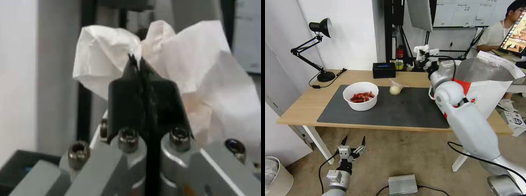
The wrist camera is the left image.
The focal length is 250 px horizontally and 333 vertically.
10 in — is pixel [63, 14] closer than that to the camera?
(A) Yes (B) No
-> B
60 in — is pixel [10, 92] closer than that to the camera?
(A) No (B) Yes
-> B
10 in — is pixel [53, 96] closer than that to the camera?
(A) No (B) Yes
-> A
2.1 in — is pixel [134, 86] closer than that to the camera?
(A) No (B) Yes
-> A
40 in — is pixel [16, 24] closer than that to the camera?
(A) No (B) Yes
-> B
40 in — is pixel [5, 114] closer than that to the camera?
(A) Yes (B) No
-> A
